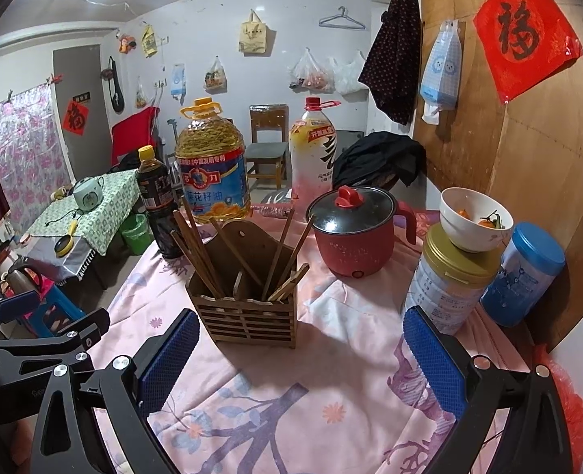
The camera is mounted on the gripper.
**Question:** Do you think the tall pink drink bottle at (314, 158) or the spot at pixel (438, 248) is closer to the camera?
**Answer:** the spot at pixel (438, 248)

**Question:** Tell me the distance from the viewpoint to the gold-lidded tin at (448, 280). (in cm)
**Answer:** 28 centimetres

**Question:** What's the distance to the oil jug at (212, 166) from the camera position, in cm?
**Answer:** 50 centimetres

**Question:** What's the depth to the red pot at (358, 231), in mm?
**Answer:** 392 millimetres

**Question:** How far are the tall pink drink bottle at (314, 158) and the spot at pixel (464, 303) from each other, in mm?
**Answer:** 392 millimetres

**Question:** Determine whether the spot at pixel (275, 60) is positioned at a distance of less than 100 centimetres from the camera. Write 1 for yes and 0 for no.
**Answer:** 0

